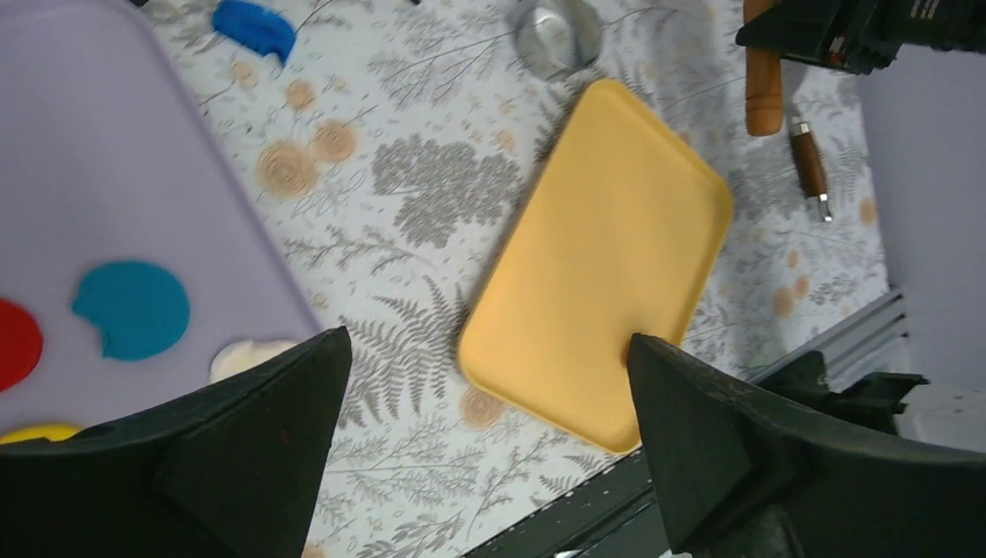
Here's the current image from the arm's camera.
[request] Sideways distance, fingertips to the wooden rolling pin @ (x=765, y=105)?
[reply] 23.2 centimetres right
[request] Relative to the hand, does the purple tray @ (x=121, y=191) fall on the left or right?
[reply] Left
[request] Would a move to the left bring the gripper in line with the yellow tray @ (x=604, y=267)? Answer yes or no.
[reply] No
